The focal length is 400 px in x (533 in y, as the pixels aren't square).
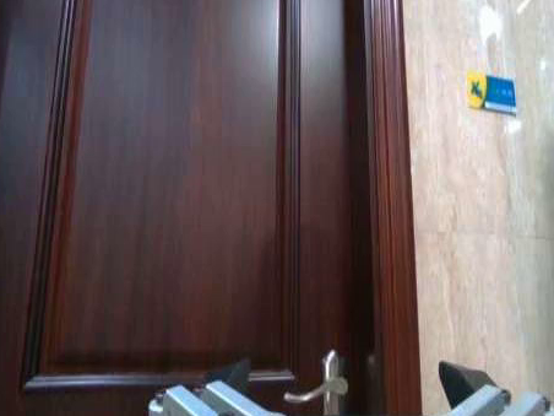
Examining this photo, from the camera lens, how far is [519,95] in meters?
0.817

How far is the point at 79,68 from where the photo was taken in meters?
0.774

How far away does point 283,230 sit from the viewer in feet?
2.520

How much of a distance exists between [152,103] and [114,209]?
0.539 ft

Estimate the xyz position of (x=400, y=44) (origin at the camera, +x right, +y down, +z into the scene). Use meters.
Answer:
(0.243, -0.239, 0.772)

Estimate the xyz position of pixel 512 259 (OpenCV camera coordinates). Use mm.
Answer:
(463, 75, 729)

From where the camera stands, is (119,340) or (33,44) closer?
(119,340)

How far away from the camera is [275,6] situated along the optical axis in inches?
34.44

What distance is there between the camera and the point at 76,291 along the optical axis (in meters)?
0.685

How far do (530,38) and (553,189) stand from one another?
26.8cm

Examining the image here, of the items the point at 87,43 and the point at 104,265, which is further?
the point at 87,43

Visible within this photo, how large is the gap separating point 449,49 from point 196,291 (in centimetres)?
62.0

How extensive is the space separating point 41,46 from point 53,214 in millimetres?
235

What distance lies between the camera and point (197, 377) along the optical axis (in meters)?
0.682

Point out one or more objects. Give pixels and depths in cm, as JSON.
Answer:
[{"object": "metal door handle", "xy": [330, 387], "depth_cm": 67.4}]

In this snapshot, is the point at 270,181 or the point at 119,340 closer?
the point at 119,340

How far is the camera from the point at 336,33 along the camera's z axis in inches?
34.81

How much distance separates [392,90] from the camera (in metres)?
0.748
